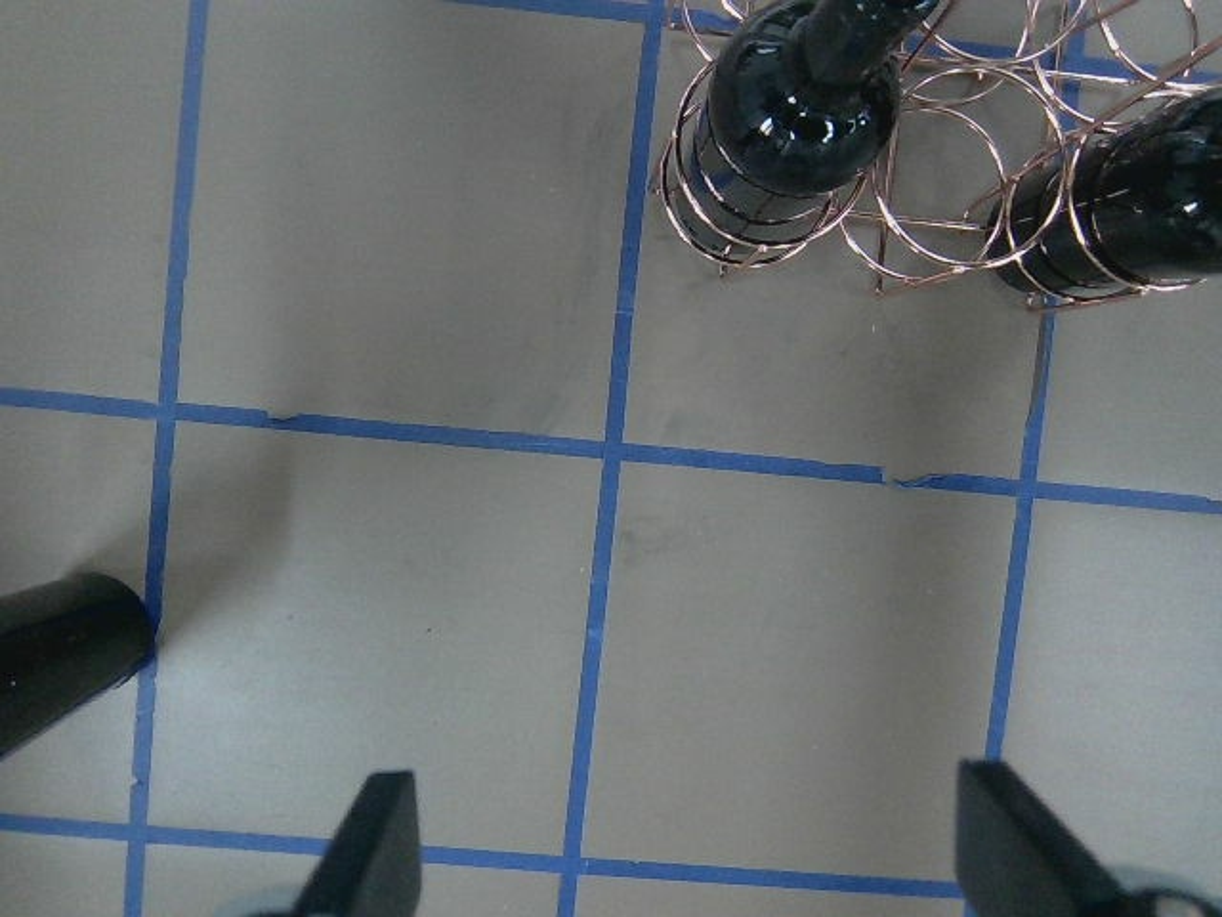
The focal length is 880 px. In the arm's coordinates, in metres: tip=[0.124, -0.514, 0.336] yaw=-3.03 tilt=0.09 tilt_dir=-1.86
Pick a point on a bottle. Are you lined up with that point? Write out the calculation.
Bottle: at (799, 109)
Where the gripper would land: (617, 557)
Gap right in the picture ≈ 0.062 m
Gap up in the picture ≈ 0.182 m
Picture right, in the arm's axes = (cos(yaw), sin(yaw)) = (cos(-3.03), sin(-3.03)) = (-0.994, -0.111)
Picture up, in the arm's axes = (-sin(yaw), cos(yaw)) = (0.111, -0.994)
Move = gap right × picture right + gap up × picture up = 0.062 × (-0.994, -0.111) + 0.182 × (0.111, -0.994) = (-0.041, -0.188) m
New position = tip + move = (0.124, -0.514) + (-0.041, -0.188) = (0.083, -0.702) m
Length of the move = √((-0.041)² + (-0.188)²) = 0.192 m
Lined up (within 0.02 m)? 0.192 ≥ 0.02, so no
